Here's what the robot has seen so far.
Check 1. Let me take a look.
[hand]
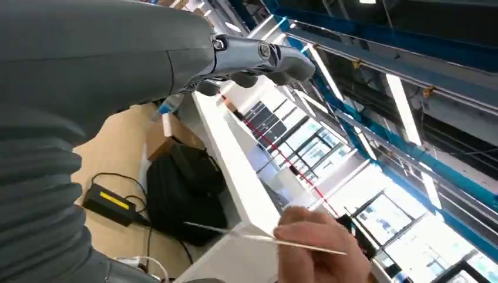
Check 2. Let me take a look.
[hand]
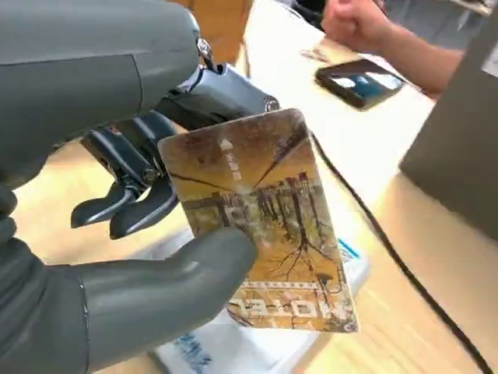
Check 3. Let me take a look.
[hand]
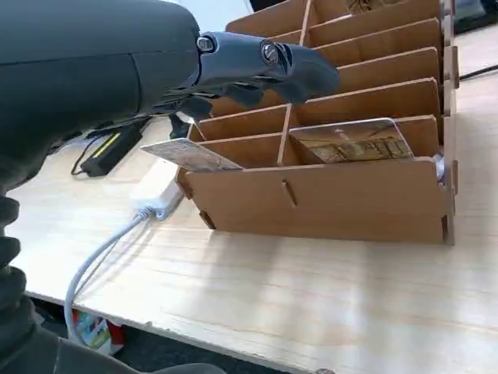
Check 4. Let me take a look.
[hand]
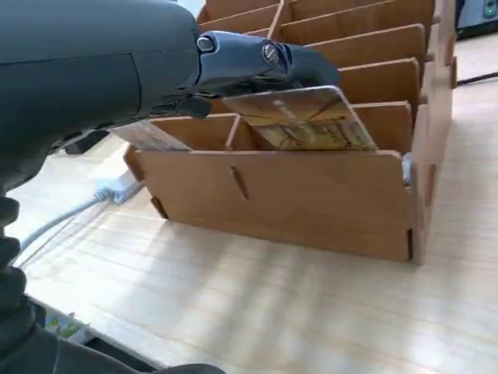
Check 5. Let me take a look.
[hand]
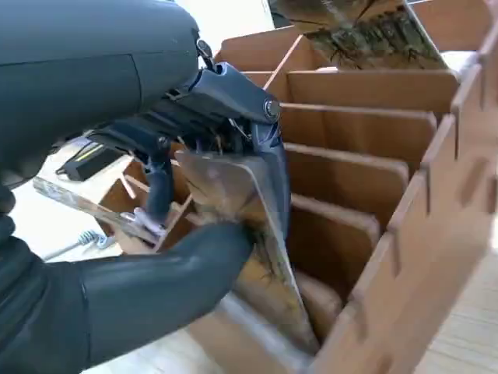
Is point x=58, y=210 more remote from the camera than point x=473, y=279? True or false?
true
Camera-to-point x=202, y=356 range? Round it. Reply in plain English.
Point x=202, y=356 appears at a camera distance of 7 inches.
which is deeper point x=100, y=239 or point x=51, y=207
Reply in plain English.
Of point x=100, y=239 and point x=51, y=207, the more distant from the viewpoint is point x=51, y=207.
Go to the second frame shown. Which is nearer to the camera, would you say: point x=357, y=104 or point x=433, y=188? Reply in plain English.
When point x=357, y=104 and point x=433, y=188 are compared by distance to the camera, the closer is point x=433, y=188.
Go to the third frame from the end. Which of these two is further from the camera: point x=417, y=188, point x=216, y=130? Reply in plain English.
Depth comparison of point x=417, y=188 and point x=216, y=130: the farther is point x=216, y=130.
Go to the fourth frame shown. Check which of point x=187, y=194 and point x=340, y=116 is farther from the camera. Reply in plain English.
Of the pair point x=187, y=194 and point x=340, y=116, the one farther out is point x=187, y=194.
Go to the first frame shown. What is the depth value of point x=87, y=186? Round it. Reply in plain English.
Point x=87, y=186 appears at a camera distance of 21 inches.
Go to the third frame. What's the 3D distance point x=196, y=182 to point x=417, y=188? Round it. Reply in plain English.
Taking depth into account, point x=196, y=182 and point x=417, y=188 are 6 inches apart.
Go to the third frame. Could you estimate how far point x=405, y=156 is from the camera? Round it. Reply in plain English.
The distance between the lens and point x=405, y=156 is 7 inches.
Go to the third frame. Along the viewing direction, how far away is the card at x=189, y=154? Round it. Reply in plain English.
The range from the camera to the card at x=189, y=154 is 8 inches.
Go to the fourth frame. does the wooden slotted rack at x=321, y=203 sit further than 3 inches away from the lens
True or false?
true
